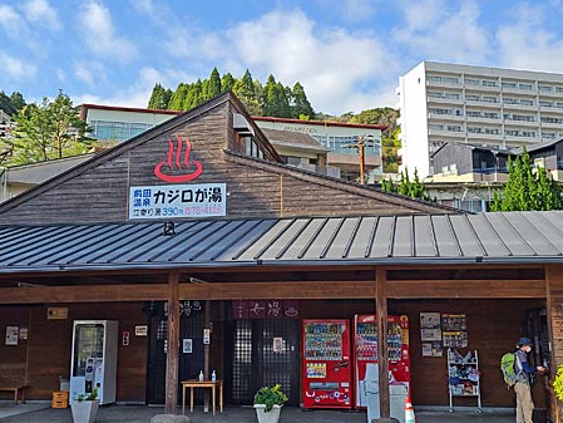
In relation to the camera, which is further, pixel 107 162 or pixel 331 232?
pixel 107 162

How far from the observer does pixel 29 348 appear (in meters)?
15.8

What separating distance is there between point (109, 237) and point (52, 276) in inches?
56.4

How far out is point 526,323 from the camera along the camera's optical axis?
13.5m

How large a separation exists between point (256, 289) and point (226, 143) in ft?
16.0

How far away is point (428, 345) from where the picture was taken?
14194 millimetres

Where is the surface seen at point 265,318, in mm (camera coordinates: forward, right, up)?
(14625, -348, -2282)

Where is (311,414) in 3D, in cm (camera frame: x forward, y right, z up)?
(1322, 58, -391)

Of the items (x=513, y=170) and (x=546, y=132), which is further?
(x=546, y=132)

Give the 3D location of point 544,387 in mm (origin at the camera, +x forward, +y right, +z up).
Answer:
(12220, 4727, -3144)

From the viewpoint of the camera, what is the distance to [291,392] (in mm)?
14418

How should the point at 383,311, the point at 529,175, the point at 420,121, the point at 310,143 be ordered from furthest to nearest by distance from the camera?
the point at 420,121 → the point at 310,143 → the point at 529,175 → the point at 383,311

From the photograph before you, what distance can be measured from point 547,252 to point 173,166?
8.63 metres

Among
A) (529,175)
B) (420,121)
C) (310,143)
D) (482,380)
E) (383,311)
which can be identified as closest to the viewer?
(383,311)

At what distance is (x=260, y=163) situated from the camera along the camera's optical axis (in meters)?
15.2

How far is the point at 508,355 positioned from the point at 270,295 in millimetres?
4213

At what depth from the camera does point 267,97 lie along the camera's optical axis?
2967 inches

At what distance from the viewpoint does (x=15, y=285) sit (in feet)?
46.6

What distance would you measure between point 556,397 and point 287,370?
5.61m

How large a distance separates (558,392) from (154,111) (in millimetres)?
41741

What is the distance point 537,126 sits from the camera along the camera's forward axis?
7224 centimetres

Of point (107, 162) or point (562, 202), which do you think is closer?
point (107, 162)

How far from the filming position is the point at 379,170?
181 feet
